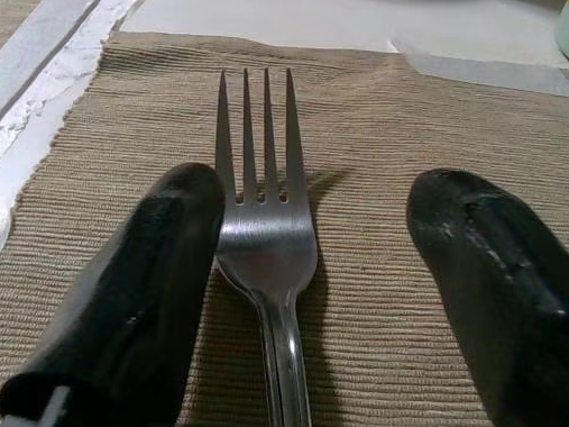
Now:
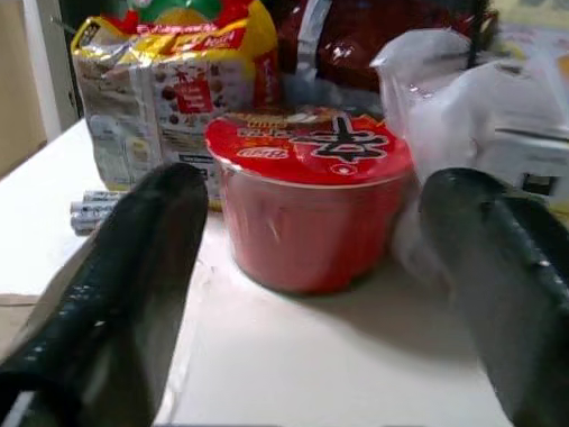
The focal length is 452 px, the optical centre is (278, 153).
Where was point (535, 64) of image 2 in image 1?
out of view
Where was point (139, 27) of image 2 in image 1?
out of view
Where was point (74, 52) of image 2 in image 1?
out of view
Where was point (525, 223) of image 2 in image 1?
on the gripper
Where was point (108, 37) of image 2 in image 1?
out of view
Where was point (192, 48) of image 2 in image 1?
out of view
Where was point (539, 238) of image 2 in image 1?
on the gripper
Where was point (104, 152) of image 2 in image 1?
out of view
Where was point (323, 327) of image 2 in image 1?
out of view
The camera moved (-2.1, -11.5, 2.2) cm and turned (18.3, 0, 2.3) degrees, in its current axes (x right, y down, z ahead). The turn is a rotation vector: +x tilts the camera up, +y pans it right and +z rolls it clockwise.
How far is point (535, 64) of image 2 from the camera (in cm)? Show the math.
Match in image 1: out of view, so can't triangulate
Estimated depth ≈ 27.7 cm
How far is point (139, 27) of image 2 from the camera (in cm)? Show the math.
Match in image 1: out of view, so can't triangulate
Estimated depth ≈ 36.7 cm
